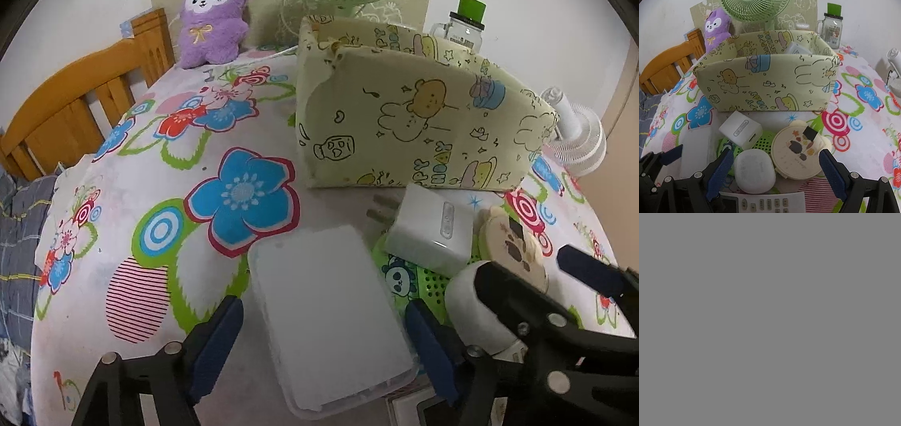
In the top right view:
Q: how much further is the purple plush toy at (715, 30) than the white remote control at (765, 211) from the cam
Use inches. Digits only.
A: 11.5
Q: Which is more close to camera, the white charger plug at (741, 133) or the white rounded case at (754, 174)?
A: white rounded case
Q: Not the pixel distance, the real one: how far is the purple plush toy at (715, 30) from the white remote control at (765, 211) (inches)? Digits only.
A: 22.1
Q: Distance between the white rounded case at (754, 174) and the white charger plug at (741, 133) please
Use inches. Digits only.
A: 2.0
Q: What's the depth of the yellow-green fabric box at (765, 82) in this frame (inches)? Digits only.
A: 5.7
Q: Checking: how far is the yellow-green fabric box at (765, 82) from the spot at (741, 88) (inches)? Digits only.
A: 1.4
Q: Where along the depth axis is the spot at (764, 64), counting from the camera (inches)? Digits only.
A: 4.9
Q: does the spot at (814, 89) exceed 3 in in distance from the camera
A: yes
